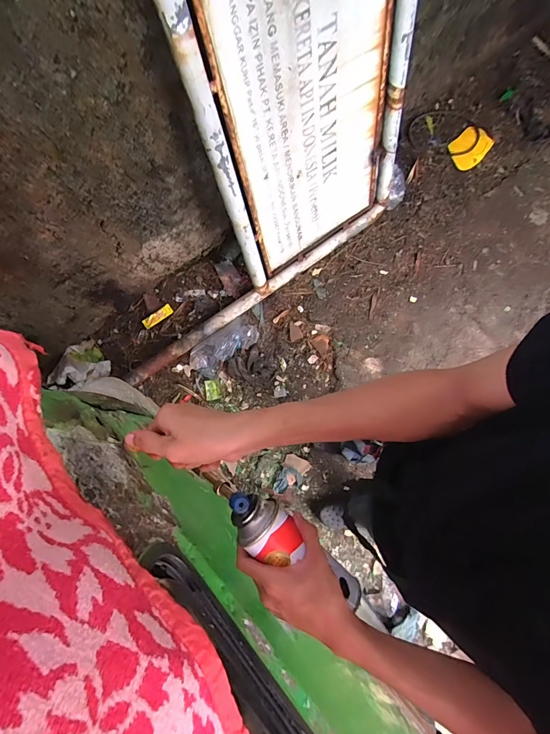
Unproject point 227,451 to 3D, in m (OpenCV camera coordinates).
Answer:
(-0.045, 0.081, 0.344)

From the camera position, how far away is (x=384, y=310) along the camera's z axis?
1428 millimetres

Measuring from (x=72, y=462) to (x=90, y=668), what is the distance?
0.672ft

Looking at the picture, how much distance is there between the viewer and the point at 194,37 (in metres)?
0.678

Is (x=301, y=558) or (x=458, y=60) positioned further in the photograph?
(x=458, y=60)

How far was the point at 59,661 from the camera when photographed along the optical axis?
0.217 metres

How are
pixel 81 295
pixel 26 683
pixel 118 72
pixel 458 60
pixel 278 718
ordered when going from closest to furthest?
pixel 26 683 → pixel 278 718 → pixel 118 72 → pixel 81 295 → pixel 458 60

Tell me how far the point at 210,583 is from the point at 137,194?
984 millimetres

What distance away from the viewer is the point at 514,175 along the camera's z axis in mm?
1509

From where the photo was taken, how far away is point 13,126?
2.286 ft

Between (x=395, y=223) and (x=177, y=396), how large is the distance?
1134 mm

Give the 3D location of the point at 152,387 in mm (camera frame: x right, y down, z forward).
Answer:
(-474, 80, 1384)

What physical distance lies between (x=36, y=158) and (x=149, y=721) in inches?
38.00

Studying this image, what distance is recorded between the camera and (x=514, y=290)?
1.442 meters

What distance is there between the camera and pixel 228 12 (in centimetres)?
70.1

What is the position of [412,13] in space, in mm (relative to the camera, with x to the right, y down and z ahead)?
(344, -886, 894)

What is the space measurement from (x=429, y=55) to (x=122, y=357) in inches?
62.76

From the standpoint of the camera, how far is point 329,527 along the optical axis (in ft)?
4.247

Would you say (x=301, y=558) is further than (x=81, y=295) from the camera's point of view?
No

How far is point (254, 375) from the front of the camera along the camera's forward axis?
140.8 cm

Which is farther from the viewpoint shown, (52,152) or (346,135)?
(346,135)

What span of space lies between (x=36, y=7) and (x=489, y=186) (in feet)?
5.245

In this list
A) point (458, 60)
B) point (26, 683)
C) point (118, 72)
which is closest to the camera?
point (26, 683)
